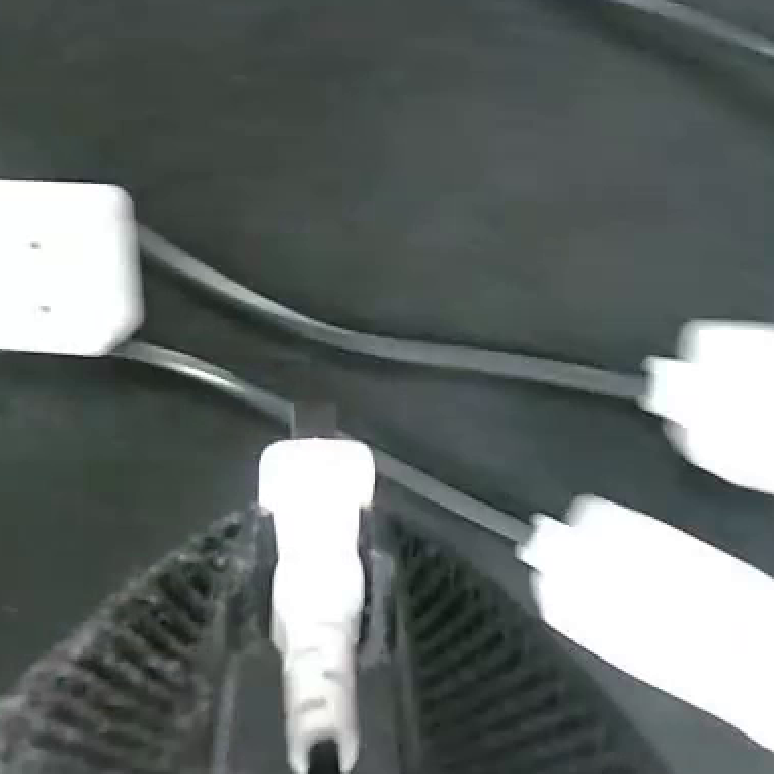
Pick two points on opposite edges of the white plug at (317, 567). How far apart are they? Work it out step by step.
Actual size ≈ 4.3 cm
Endpoints: (317, 438), (317, 742)
Apparent size = 742 - 438 = 304 px
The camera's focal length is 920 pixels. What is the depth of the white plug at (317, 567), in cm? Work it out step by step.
Distance = focal length · actual size / apparent size = 920 · 4.3 / 304 = 13.0 cm
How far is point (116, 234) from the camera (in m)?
0.17
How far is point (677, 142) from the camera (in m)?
0.18
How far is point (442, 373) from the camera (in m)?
0.20
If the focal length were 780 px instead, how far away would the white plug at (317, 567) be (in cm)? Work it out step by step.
Distance = focal length · actual size / apparent size = 780 · 4.3 / 304 = 11.0 cm
